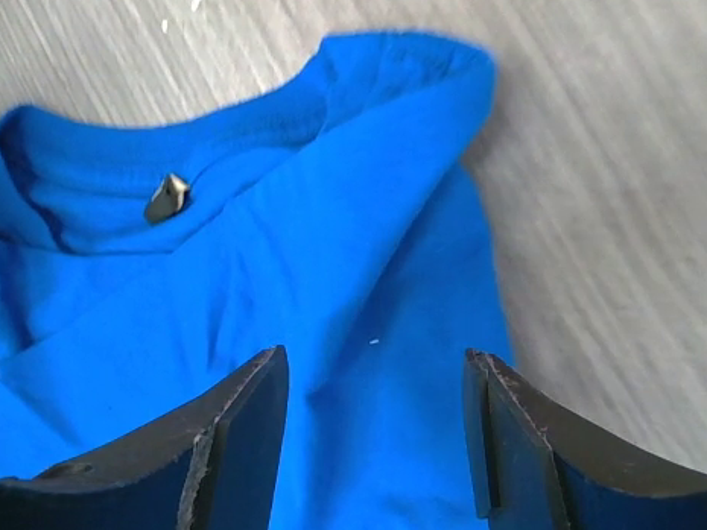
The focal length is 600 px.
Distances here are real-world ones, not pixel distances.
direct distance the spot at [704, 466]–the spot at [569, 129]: 110 mm.
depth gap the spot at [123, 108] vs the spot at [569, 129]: 49 mm.
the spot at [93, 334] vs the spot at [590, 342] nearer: The spot at [590, 342].
